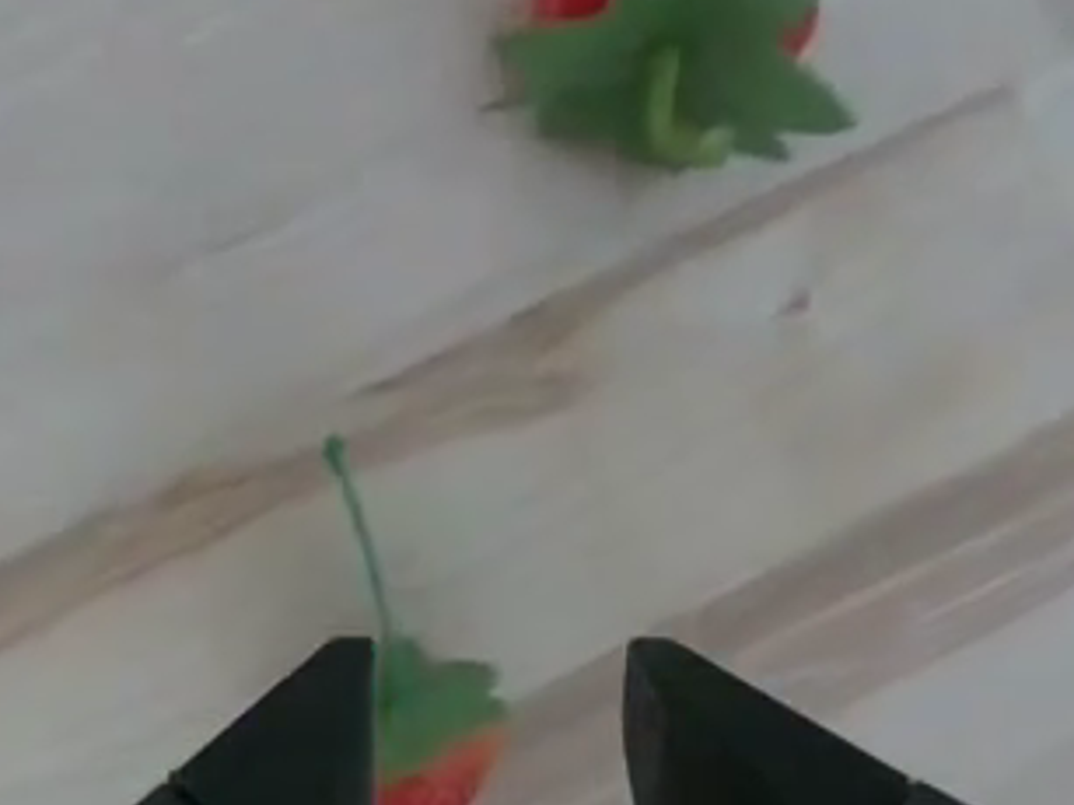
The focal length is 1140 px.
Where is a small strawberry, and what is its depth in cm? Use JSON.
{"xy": [652, 54], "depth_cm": 12.2}
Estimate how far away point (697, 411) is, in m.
0.154
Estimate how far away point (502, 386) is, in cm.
14.9
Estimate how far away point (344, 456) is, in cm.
14.7
